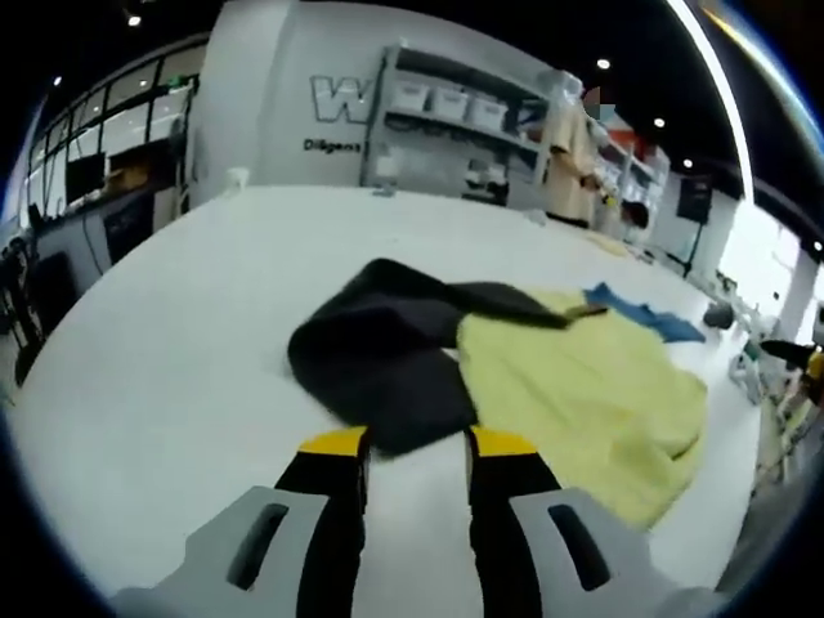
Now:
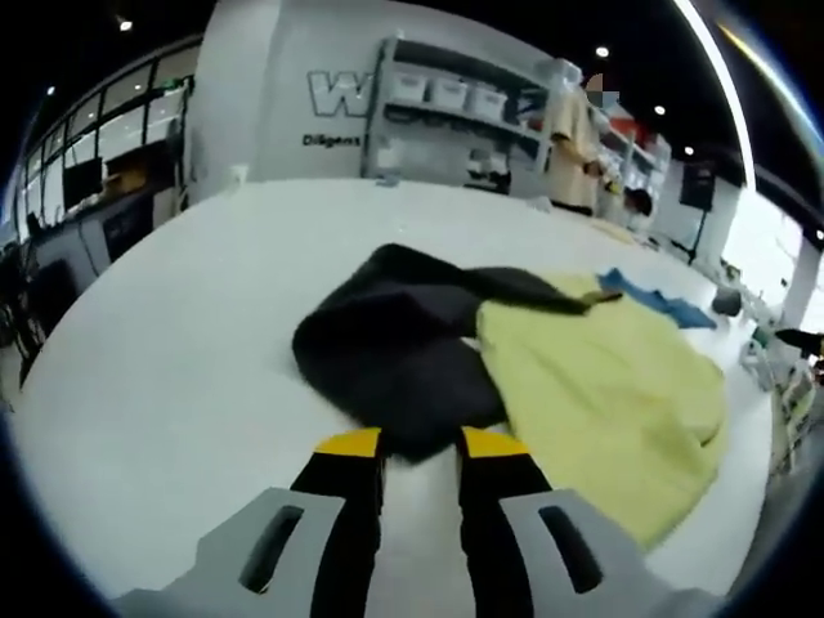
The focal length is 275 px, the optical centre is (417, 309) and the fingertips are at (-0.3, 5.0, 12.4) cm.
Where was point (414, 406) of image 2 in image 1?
[395, 411]
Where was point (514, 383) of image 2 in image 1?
[488, 393]
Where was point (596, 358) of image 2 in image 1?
[573, 371]
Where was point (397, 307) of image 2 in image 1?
[382, 319]
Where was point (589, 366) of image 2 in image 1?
[564, 379]
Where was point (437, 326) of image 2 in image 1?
[418, 338]
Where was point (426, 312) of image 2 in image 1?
[409, 325]
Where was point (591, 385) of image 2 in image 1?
[565, 398]
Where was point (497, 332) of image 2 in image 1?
[476, 345]
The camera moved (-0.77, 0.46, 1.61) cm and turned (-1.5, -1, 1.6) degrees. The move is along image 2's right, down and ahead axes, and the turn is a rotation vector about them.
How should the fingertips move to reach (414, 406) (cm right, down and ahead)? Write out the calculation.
Match in image 1: (395, 411)
Lens distortion: too large to triangulate
Depth by eye: about 13.5 cm
Right of the camera: about -0.2 cm
Down from the camera: about 5.0 cm
Offset = (right, down, depth) - fingertips = (-0.2, 5.0, 13.5) - (-0.3, 5.0, 12.4) = (0.1, 0.0, 1.1) cm
Would the fingertips close on that exact spot? maybe
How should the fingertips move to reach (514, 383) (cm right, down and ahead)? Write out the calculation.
Match in image 1: (488, 393)
Lens distortion: too large to triangulate
Depth by eye: about 15.5 cm
Right of the camera: about 5.9 cm
Down from the camera: about 4.5 cm
Offset = (right, down, depth) - fingertips = (5.9, 4.5, 15.5) - (-0.3, 5.0, 12.4) = (6.2, -0.5, 3.1) cm
Would the fingertips close on that exact spot? no
